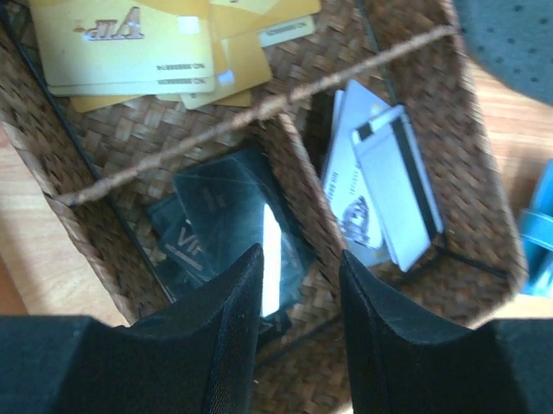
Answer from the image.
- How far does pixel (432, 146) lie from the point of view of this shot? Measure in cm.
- Roughly 23.0 centimeters.
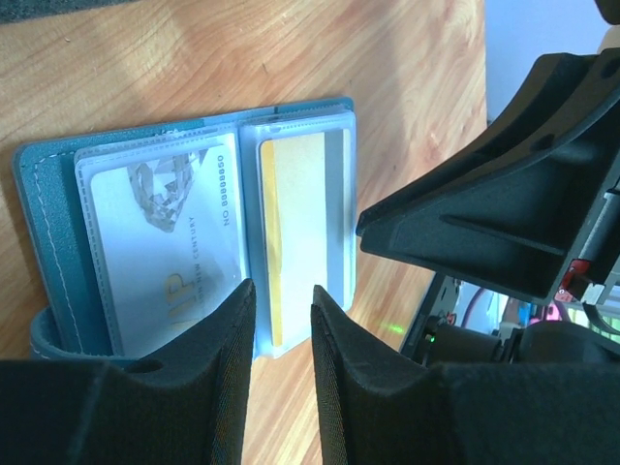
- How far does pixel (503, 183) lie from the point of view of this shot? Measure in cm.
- Roughly 17.7 centimeters.
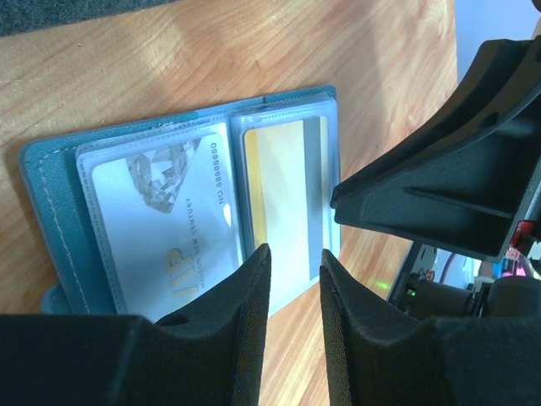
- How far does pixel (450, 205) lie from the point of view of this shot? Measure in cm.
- Roughly 17.2 centimeters.
